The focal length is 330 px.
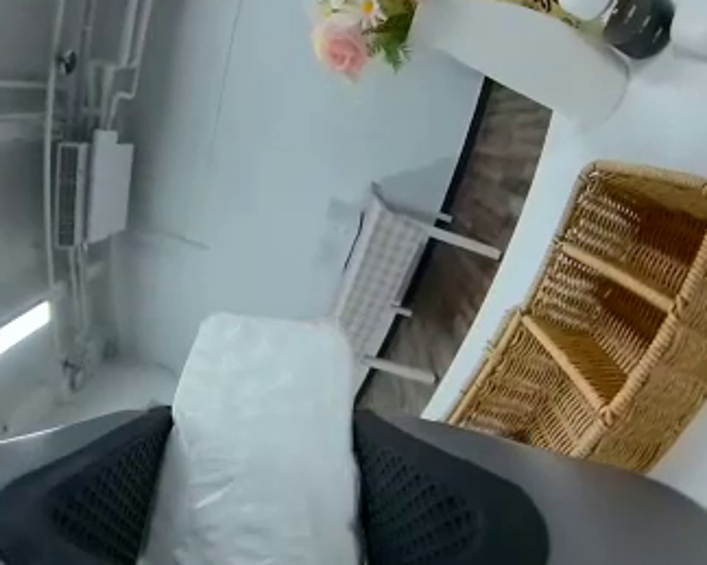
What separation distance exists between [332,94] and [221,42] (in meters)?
1.02

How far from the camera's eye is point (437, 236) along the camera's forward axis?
70.33 inches

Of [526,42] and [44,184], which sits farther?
[44,184]

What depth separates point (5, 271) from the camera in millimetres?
1675

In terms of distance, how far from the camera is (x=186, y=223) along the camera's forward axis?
8.907 feet

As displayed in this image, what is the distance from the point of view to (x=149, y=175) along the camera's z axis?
2.51 metres

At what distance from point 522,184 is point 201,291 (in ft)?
9.12

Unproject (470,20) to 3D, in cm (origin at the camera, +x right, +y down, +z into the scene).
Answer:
(12.2, -23.4, 25.9)

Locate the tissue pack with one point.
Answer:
[258,487]

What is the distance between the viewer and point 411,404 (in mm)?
2380

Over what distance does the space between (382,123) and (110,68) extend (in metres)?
2.11

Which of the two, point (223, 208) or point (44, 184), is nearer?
point (44, 184)

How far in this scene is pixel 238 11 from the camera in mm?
1998

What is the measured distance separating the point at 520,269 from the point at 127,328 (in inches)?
155.77

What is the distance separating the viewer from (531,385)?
0.976ft

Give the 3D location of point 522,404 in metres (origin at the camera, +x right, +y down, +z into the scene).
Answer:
(0.163, 0.114, 0.307)

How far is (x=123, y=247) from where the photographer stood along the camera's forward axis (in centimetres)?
279.5

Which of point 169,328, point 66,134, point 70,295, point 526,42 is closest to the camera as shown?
point 526,42
